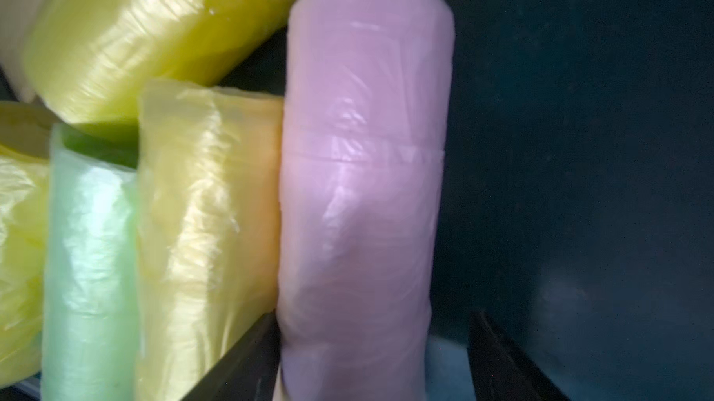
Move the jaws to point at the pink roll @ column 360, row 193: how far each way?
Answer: 0.3 cm left, 5.4 cm up
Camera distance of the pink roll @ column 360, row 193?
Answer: 6.9 cm
